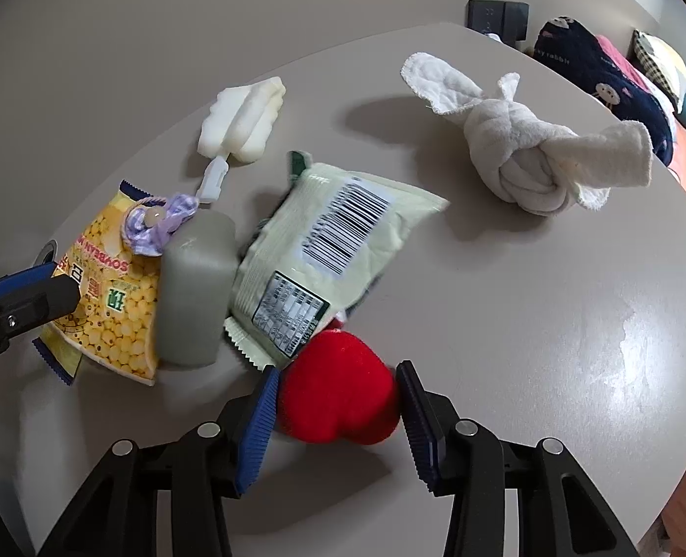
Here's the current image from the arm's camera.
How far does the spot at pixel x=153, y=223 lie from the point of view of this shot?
11.5 cm.

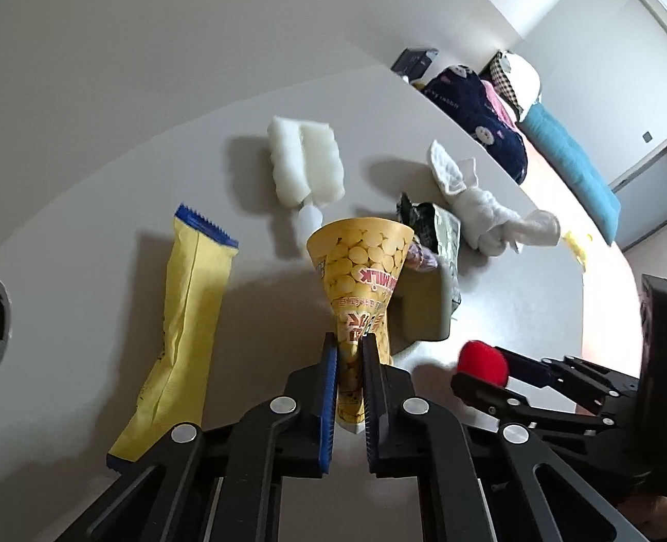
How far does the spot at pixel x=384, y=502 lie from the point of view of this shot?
15.7 cm.

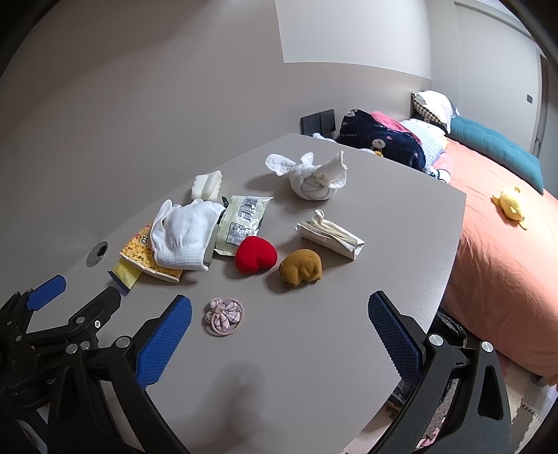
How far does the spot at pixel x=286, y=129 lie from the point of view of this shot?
56.4 cm.

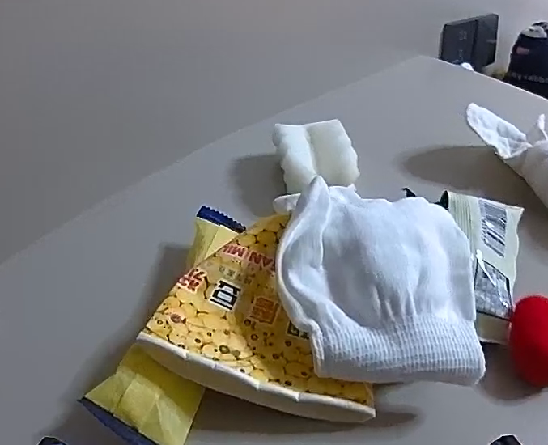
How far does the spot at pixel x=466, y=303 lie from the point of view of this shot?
20.4 cm.

